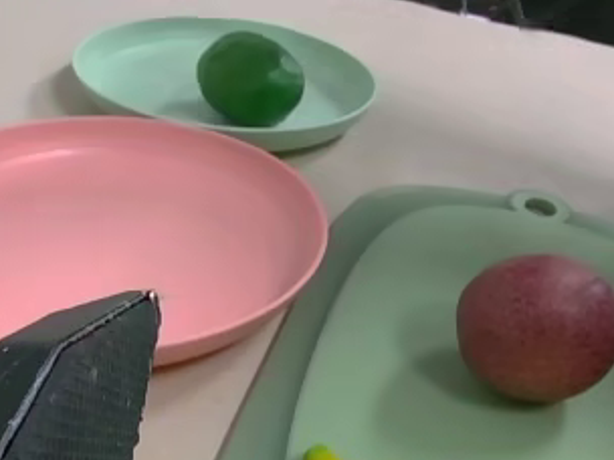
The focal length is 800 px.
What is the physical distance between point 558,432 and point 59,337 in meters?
0.254

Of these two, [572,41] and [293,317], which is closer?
[293,317]

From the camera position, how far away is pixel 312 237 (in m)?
0.367

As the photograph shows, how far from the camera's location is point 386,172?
47.0 centimetres

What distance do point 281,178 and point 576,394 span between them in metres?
0.183

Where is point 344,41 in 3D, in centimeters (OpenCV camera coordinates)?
(3.3, -16.0, 67.5)

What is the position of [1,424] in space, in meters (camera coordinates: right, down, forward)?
(-0.025, 0.016, 0.066)

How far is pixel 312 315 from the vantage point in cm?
34.0

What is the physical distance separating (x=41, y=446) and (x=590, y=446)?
26.1cm

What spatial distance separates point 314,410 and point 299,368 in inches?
1.05

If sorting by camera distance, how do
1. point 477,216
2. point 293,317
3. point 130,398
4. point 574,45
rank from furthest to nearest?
point 574,45, point 477,216, point 293,317, point 130,398

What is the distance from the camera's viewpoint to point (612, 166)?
0.519 m

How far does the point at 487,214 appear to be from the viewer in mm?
426

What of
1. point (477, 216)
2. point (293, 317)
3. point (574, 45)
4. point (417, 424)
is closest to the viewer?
point (417, 424)

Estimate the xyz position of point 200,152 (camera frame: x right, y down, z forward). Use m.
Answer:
(-0.055, -0.041, 0.430)

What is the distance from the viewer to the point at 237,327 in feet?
0.988

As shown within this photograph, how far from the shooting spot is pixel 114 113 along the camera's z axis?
18.45 inches

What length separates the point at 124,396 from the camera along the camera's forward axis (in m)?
0.091

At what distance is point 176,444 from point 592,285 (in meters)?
0.162

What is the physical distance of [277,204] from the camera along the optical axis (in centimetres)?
39.9

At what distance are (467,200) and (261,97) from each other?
0.141m

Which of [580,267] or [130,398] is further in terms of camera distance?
[580,267]
